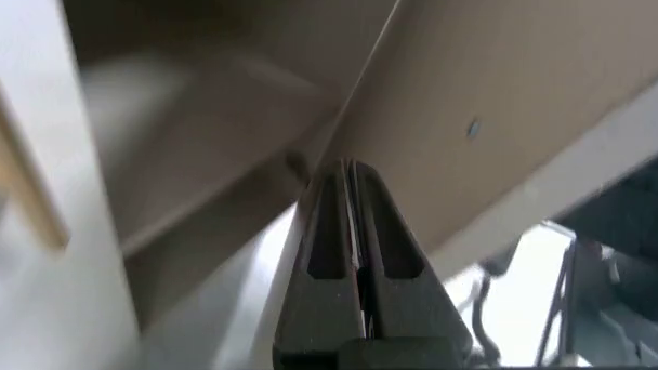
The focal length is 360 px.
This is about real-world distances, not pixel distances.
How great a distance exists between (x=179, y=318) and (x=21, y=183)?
57.3 cm

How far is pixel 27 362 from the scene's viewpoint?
0.305m

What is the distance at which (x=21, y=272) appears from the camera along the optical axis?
22.3 cm

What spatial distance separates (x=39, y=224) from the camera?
8.06 inches

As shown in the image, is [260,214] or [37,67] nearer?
[37,67]

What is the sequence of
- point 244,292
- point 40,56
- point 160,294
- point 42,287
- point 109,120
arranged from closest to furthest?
1. point 40,56
2. point 42,287
3. point 109,120
4. point 160,294
5. point 244,292

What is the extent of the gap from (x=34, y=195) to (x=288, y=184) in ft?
1.829

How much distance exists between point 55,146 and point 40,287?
0.133 m

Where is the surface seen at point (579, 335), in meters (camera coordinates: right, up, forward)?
(0.294, -0.178, 0.412)

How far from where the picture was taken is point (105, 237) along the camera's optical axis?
0.932 ft

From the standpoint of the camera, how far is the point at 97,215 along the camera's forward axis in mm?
258

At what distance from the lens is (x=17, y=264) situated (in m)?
0.217

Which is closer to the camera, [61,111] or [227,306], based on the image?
[61,111]

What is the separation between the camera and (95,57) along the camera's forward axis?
393 millimetres

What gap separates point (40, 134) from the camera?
0.560ft

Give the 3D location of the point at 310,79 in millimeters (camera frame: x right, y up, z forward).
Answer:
(-29, 159, 532)

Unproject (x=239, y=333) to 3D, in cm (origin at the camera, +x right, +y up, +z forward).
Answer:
(-18.1, -30.1, 70.3)

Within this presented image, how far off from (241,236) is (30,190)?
0.486 m

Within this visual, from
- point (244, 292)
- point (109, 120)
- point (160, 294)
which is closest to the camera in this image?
point (109, 120)

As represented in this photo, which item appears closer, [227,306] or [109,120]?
[109,120]

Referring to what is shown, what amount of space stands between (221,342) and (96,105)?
502mm

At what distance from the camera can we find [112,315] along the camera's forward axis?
1.292 feet

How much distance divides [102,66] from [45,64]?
0.280 metres
